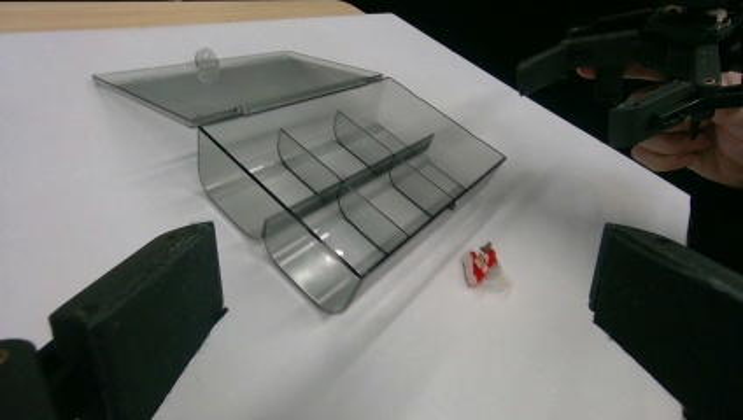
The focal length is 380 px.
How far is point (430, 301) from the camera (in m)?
0.23
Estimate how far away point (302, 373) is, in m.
0.18
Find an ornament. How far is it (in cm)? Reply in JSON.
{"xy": [481, 263], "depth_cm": 24.9}
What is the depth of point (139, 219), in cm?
20.5
